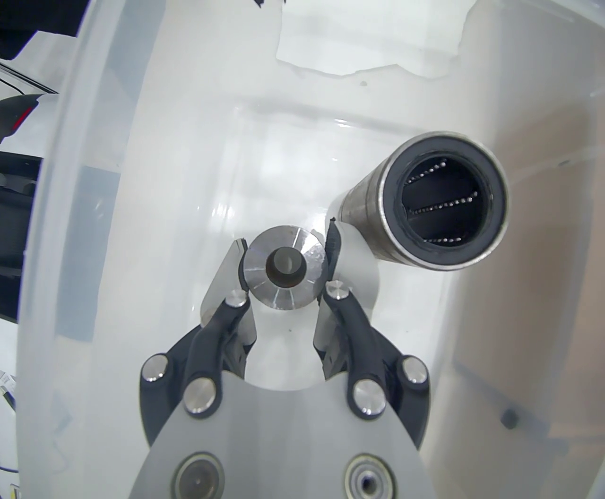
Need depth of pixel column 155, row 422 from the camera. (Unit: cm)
5.6 centimetres.
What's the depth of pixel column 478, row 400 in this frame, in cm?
11.5 centimetres.
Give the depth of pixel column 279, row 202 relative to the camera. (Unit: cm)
I'd say 14.9 centimetres.
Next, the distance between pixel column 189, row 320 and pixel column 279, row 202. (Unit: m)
Straight line: 0.098 metres.
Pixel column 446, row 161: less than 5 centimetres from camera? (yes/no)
no
